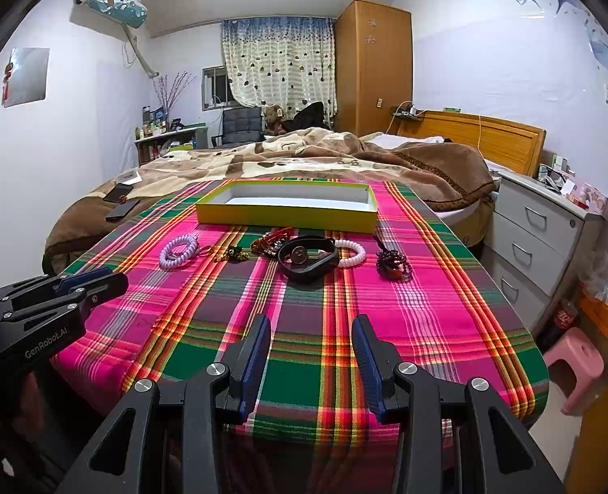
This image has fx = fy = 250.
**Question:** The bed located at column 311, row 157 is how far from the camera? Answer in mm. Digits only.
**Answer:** 1222

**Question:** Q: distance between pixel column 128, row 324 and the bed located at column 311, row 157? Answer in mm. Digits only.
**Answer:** 1183

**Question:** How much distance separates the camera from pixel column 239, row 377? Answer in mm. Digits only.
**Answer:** 72

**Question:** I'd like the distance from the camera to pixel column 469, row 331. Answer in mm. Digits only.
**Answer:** 176

